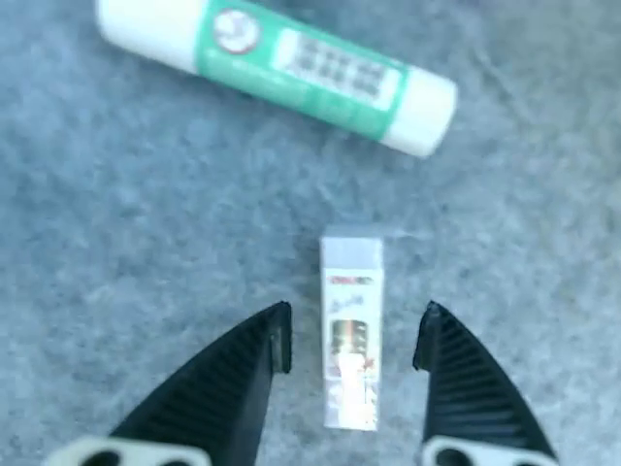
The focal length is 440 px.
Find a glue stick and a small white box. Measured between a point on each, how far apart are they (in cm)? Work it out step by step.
Glue stick: at (282, 68), depth ≈ 10.1 cm
Small white box: at (351, 292), depth ≈ 11.6 cm
Offset in the image plane ≈ 5.6 cm
Depth offset = 11.6 - 10.1 = 1.5 cm
Distance = √(offset in the image plane² + depth offset²) = √(5.6² + 1.5²) = 5.8 cm
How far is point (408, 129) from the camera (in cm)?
10.6
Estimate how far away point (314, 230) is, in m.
0.129
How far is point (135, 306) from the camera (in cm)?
13.5
